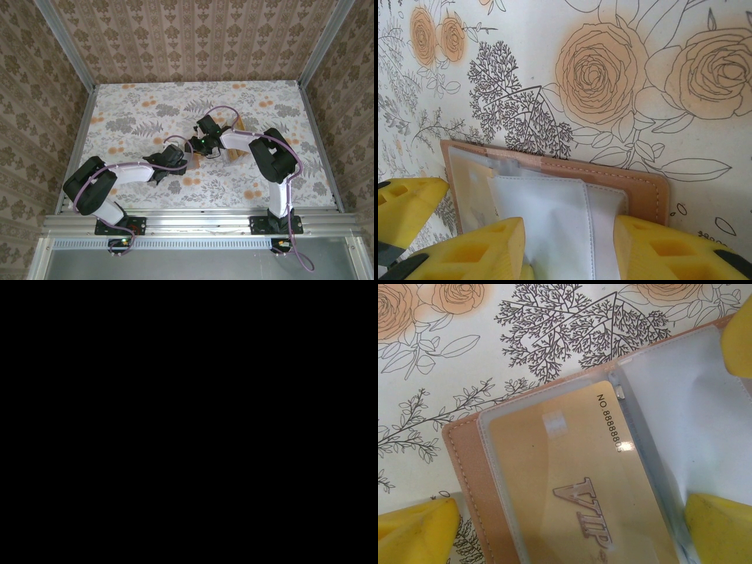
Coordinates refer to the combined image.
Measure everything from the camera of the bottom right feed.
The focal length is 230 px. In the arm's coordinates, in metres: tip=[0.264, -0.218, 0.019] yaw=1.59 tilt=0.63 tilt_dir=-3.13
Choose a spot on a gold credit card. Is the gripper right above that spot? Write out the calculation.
Gold credit card: pixel (576, 476)
Where the gripper would land: (571, 507)
Offset right in the picture ≈ 0.002 m
Offset up in the picture ≈ 0.013 m
Picture right, in the arm's axes = (cos(yaw), sin(yaw)) = (cos(1.59), sin(1.59)) = (-0.019, 1.000)
Picture up, in the arm's axes = (-sin(yaw), cos(yaw)) = (-1.000, -0.019)
Move = offset right · picture right + offset up · picture up = 0.002 · (-0.019, 1.000) + 0.013 · (-1.000, -0.019) = (-0.013, 0.002) m
Goal = tip + move = (0.264, -0.218) + (-0.013, 0.002) = (0.251, -0.216) m
Distance to move = √((-0.013)² + 0.002²) = 0.013 m
Lined up (within 0.02 m)? 0.013 < 0.02, so yes
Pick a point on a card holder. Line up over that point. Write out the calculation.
Card holder: pixel (466, 459)
Where the gripper would land: (571, 507)
Offset right in the picture ≈ -0.046 m
Offset up in the picture ≈ 0.020 m
Picture right, in the arm's axes = (cos(yaw), sin(yaw)) = (cos(1.59), sin(1.59)) = (-0.019, 1.000)
Picture up, in the arm's axes = (-sin(yaw), cos(yaw)) = (-1.000, -0.019)
Move = offset right · picture right + offset up · picture up = -0.046 · (-0.019, 1.000) + 0.020 · (-1.000, -0.019) = (-0.019, -0.046) m
Goal = tip + move = (0.264, -0.218) + (-0.019, -0.046) = (0.245, -0.264) m
Distance to move = √((-0.019)² + (-0.046)²) = 0.050 m
Lined up before moving (within 0.02 m)? 0.050 ≥ 0.02, so no
